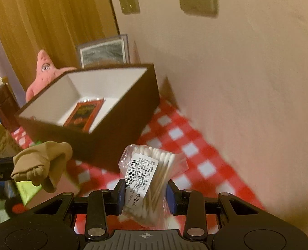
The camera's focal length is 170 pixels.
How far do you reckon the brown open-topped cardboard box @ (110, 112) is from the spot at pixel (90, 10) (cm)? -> 59.0
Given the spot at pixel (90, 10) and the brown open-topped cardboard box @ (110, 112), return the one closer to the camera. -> brown open-topped cardboard box @ (110, 112)
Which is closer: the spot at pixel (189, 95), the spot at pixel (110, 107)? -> spot at pixel (189, 95)
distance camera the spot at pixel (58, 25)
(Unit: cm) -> 54.0
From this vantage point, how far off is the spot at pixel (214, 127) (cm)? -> 30.9
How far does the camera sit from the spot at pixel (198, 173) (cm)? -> 29.0
